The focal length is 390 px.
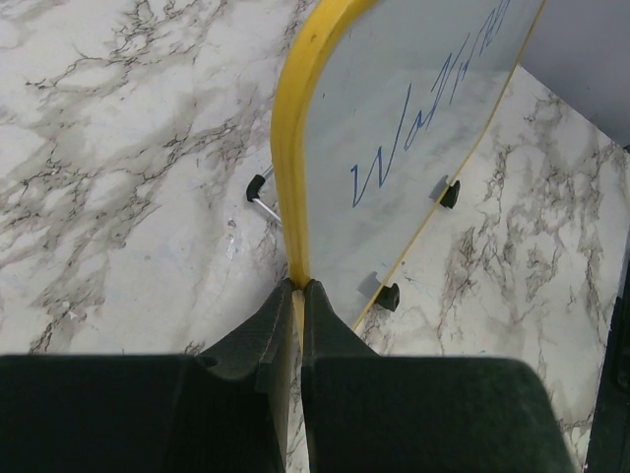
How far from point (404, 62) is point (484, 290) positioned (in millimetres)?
335

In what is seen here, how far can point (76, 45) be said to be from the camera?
13.63 inches

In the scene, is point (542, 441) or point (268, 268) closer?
point (542, 441)

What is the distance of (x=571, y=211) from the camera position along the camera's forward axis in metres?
0.491

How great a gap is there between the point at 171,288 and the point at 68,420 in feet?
0.970

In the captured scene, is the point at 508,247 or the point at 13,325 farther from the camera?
the point at 508,247

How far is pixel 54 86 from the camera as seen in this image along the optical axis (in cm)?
32.8

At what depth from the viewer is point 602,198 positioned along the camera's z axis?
0.520 m

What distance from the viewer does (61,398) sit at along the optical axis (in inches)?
1.22

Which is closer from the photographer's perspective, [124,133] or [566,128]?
[124,133]

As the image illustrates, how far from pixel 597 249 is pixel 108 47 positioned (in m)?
0.595

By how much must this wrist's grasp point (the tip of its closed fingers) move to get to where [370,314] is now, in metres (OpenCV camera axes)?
(0.055, 0.049, 0.207)

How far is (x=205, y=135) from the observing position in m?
0.360

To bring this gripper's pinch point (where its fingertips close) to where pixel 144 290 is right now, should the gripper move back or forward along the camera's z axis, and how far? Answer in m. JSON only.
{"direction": "forward", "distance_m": 0.152}

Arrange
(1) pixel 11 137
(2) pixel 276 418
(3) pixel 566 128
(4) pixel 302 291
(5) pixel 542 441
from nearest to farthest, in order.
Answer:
(5) pixel 542 441
(2) pixel 276 418
(4) pixel 302 291
(1) pixel 11 137
(3) pixel 566 128

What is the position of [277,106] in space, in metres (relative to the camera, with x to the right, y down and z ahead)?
(-0.009, -0.030, 0.087)

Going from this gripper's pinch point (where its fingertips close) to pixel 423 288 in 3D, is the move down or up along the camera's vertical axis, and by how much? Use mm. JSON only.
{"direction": "down", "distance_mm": 28}

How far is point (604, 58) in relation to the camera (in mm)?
533

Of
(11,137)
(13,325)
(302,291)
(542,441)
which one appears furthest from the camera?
(11,137)

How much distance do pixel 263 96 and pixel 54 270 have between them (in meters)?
0.246

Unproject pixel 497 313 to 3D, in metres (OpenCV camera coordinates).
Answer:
(0.188, 0.076, 0.402)

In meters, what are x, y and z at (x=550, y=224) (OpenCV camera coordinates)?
(0.286, -0.021, 0.471)

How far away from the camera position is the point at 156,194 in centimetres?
32.7

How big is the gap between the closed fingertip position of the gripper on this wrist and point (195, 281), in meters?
0.191

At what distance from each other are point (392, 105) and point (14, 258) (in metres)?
0.293

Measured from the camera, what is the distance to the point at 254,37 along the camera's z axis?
16.32 inches
